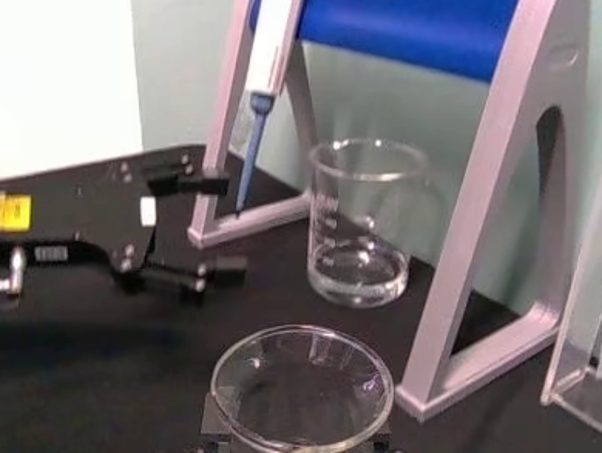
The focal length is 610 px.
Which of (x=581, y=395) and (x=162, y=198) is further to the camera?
(x=162, y=198)

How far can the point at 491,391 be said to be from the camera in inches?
16.56

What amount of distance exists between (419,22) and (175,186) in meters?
0.190

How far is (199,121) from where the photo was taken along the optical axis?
0.919 metres

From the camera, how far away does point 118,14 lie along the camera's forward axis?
40.12 inches

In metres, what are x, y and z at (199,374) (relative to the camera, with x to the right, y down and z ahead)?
(-0.071, 0.103, 0.422)

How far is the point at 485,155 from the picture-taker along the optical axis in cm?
34.9

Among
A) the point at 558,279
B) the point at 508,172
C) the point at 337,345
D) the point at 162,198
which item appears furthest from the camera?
the point at 162,198

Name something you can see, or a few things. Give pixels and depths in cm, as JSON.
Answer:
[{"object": "pipette", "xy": [273, 36], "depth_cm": 46.9}]

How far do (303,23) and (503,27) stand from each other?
179 mm

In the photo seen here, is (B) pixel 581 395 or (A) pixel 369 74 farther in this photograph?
(A) pixel 369 74

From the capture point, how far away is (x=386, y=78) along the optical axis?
0.574 meters

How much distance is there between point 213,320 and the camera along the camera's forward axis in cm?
48.0

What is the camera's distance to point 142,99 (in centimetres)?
108.8

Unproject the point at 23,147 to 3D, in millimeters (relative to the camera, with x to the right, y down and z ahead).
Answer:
(-480, -137, 1022)

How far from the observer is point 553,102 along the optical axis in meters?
0.352

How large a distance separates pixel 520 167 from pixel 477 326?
130 millimetres

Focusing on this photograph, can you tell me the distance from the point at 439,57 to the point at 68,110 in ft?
2.714
